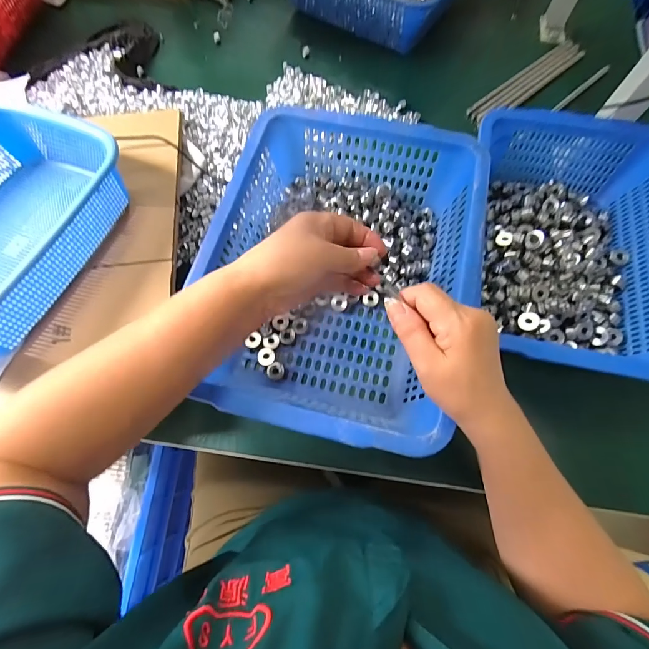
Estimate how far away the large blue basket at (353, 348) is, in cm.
40.6
